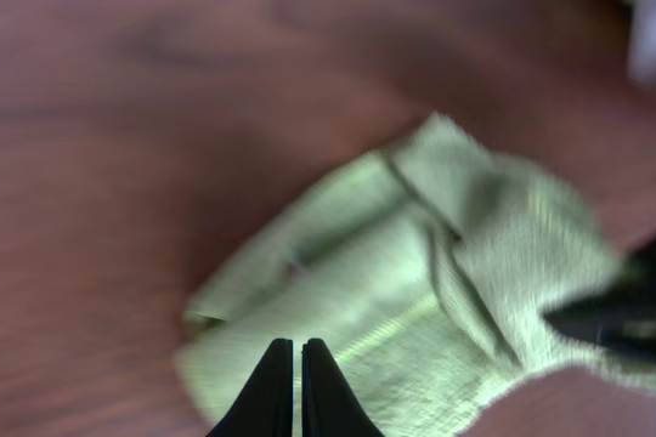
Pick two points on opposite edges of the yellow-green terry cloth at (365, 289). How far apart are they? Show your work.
Actual span ≈ 17.2 cm
Edge pixels: (187, 323), (606, 245)
Span in the image = √((606 − 187)² + (323 − 245)²) = 426 px
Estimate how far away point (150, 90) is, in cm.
23.4
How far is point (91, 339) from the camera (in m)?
0.188
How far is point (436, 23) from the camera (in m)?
0.276
